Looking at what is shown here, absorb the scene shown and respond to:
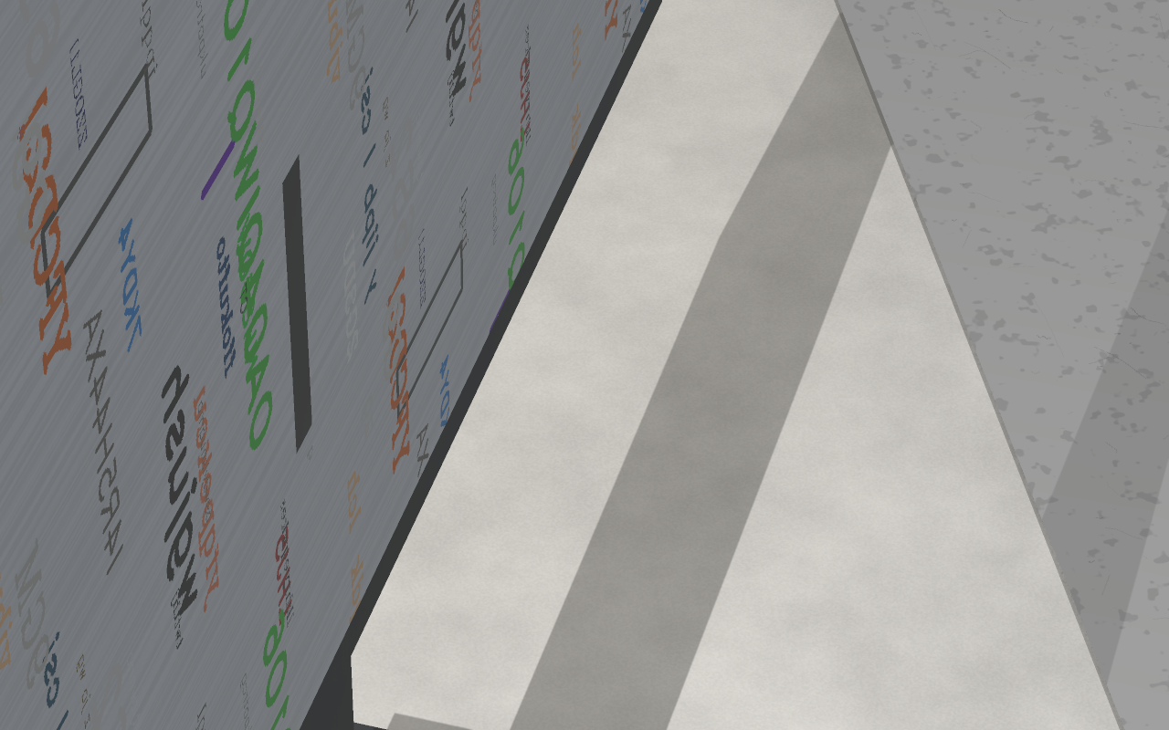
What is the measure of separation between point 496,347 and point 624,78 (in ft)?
0.365

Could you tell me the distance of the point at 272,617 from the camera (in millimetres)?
823

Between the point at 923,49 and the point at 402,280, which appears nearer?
the point at 402,280

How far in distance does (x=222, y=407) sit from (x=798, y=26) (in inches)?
23.03

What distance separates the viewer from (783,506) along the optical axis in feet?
3.758

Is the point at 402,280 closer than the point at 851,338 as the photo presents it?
Yes

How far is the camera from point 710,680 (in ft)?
3.588

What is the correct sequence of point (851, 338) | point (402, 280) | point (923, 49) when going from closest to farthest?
point (402, 280), point (851, 338), point (923, 49)

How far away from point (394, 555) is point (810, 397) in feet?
0.953

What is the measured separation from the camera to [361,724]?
1066 millimetres

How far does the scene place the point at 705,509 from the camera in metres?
1.144

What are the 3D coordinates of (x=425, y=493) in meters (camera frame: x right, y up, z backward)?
(-0.036, -0.029, -0.929)

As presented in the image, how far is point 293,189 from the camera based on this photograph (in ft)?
2.561

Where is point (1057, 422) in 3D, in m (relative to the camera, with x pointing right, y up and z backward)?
(0.242, -0.029, -2.090)

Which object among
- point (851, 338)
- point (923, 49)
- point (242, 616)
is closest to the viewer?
point (242, 616)

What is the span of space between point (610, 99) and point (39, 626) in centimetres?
38.4

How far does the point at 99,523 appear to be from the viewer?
0.705m

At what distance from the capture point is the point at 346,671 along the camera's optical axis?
3.048 ft

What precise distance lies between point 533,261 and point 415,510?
9.2cm

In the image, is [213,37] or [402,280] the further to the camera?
[402,280]

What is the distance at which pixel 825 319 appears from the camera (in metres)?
1.207

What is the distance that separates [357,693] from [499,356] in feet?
0.469

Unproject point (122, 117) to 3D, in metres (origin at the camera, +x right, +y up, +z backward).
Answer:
(-0.076, 0.041, -0.677)
